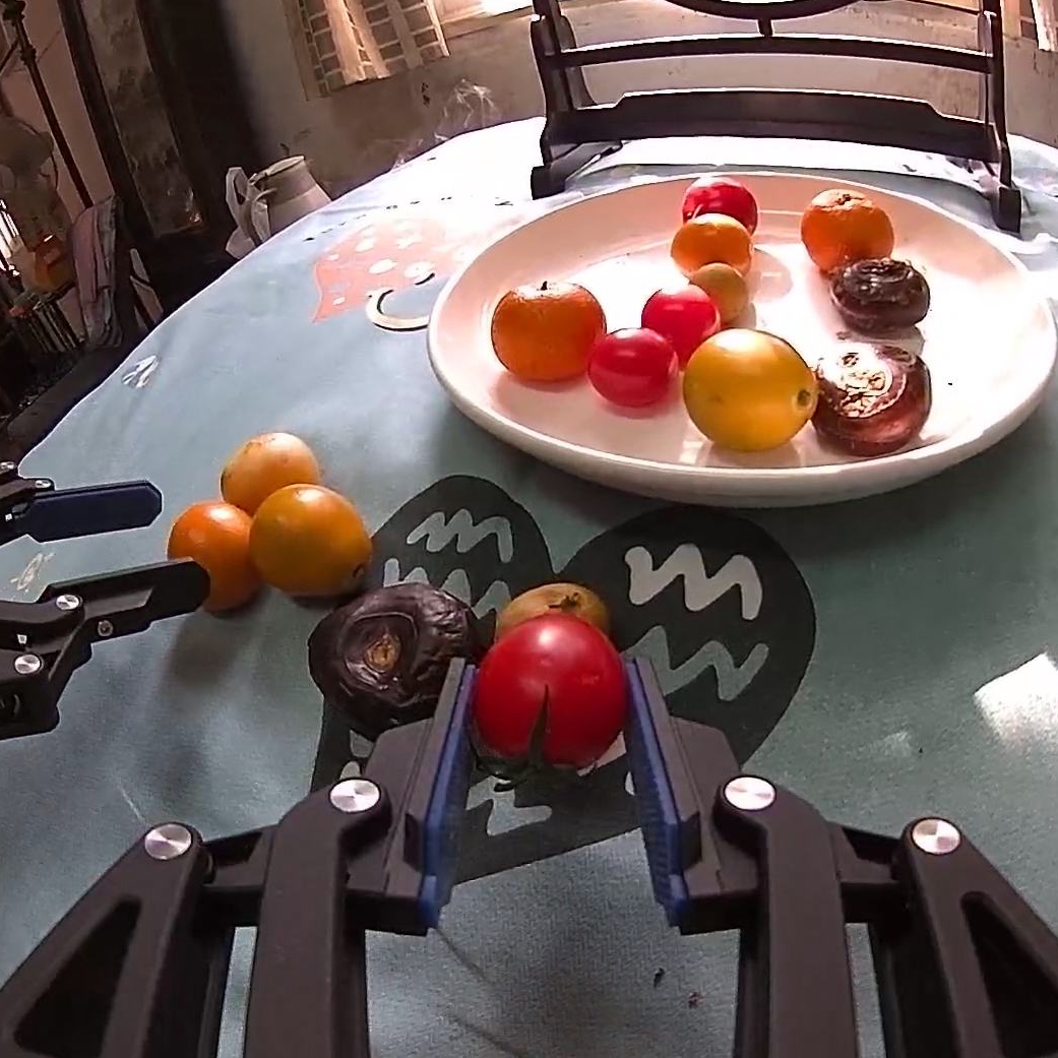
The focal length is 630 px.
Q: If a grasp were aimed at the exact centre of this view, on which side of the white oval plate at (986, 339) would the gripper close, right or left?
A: left
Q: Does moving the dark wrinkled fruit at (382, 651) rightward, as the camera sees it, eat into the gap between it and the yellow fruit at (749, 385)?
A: yes
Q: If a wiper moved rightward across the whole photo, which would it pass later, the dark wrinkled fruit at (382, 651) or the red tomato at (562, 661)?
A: the red tomato
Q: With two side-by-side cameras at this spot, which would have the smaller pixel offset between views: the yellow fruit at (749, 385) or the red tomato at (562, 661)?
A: the yellow fruit
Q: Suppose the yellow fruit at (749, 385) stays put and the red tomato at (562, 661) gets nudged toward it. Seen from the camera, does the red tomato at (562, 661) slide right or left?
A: right
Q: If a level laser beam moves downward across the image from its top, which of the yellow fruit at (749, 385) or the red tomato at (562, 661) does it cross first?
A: the yellow fruit
